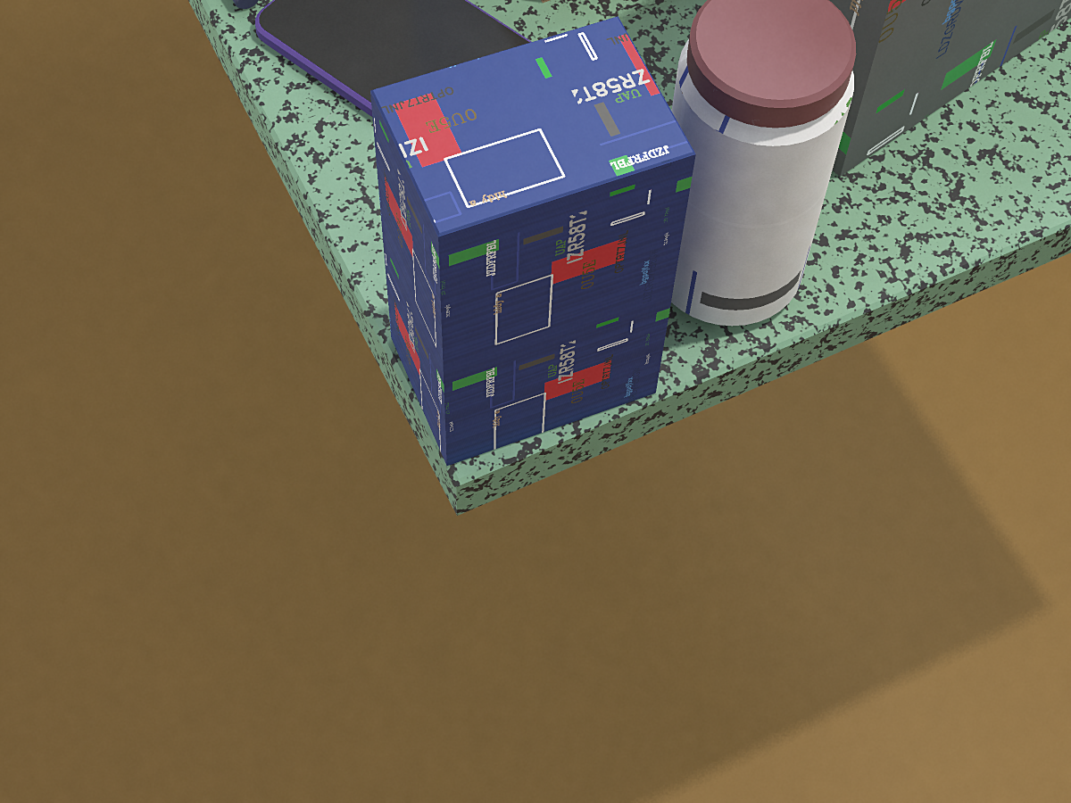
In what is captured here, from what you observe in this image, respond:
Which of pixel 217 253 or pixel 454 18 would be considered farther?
pixel 217 253

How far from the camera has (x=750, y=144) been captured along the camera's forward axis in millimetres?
640

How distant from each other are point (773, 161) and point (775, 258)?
0.07 metres

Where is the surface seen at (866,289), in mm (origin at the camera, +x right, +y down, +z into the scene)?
(140, -47, 761)

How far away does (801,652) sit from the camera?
4.995 ft

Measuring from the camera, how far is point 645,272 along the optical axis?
64.7 cm

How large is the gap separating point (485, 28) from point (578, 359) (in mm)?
207

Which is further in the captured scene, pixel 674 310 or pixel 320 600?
pixel 320 600

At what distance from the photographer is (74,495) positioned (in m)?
1.58

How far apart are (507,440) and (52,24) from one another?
1290 mm

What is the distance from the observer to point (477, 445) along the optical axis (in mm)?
709

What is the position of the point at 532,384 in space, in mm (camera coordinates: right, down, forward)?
(-1, -6, 685)

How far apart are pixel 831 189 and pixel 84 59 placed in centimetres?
121.5

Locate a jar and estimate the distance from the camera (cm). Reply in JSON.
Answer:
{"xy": [758, 149], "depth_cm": 64.1}

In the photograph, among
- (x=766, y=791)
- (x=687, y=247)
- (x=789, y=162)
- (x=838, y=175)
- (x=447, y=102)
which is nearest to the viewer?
(x=447, y=102)

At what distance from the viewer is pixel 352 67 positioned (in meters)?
0.80

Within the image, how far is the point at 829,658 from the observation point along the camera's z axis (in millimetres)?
1521

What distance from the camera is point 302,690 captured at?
1.50 meters
